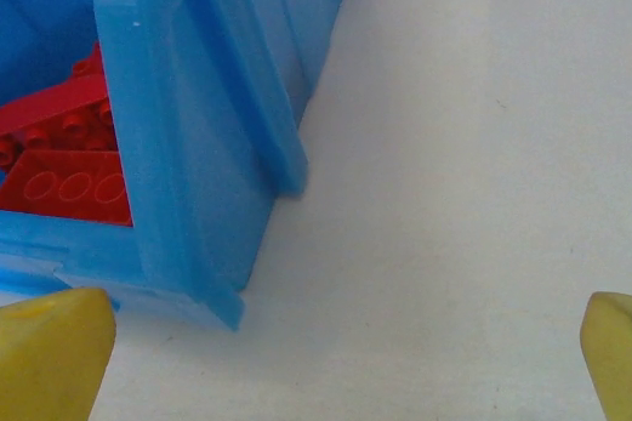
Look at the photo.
(1) remaining gripper advance to the red lego located at (66, 185)?
Solution: roughly 8.4 cm
(2) can u tell if the red lego located at (66, 185) is left or right of gripper
Solution: left
